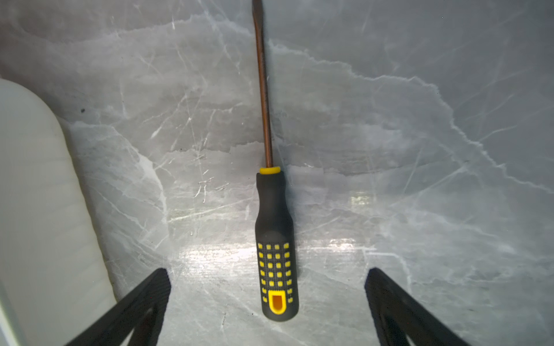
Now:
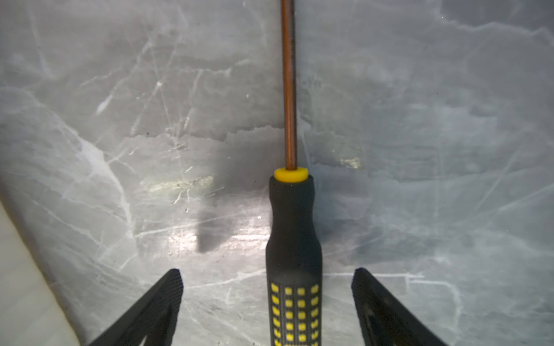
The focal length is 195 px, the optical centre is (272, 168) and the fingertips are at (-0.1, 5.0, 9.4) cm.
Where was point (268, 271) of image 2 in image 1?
[257, 237]
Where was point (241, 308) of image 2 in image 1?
[242, 280]
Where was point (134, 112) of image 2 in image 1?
[174, 136]
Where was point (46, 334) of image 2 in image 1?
[98, 300]
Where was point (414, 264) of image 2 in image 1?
[366, 238]
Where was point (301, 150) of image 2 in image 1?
[277, 155]
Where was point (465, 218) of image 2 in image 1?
[396, 200]
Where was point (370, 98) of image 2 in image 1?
[318, 122]
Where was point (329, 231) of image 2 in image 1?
[302, 213]
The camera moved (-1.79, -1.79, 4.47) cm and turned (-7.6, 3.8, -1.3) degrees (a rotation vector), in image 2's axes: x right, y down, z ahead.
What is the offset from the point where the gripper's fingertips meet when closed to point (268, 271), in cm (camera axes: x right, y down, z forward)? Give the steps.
In image 1: (257, 237)
Lens distortion: small
Without the rotation = (257, 237) rotated by (7.6, -3.8, 1.3) degrees = (243, 209)
Disparity in y = 209 - 271 = -62 px
Pixels from centre = 209 - 168 = 41 px
Depth = (focal length × move down - pixels from centre × move ahead) / disparity = (195 × (-1.79) - 41 × 4.47) / (-62) = (-349.05 - 183.27) / (-62) = -532.32 / (-62) = 8.6 cm
Right of the camera ≈ -0.2 cm
Down from the camera ≈ 4.3 cm
From the fingertips = (right, down, depth) - fingertips = (-0.2, 4.3, 8.6) - (-0.1, 5.0, 9.4) = (-0.1, -0.7, -0.8) cm
Between the fingers? maybe
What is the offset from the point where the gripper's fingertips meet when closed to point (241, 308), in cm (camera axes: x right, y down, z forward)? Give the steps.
In image 1: (242, 280)
Lens distortion: small
Without the rotation = (242, 280) rotated by (7.6, -3.8, 1.3) degrees = (229, 248)
Disparity in y = 248 - 308 = -60 px
Pixels from centre = 248 - 168 = 80 px
Depth = (focal length × move down - pixels from centre × move ahead) / disparity = (195 × (-1.79) - 80 × 4.47) / (-60) = (-349.05 - 357.6) / (-60) = -706.65 / (-60) = 11.8 cm
Right of the camera ≈ -1.8 cm
Down from the camera ≈ 8.0 cm
From the fingertips = (right, down, depth) - fingertips = (-1.8, 8.0, 11.8) - (-0.1, 5.0, 9.4) = (-1.7, 3.0, 2.4) cm
Between the fingers? no
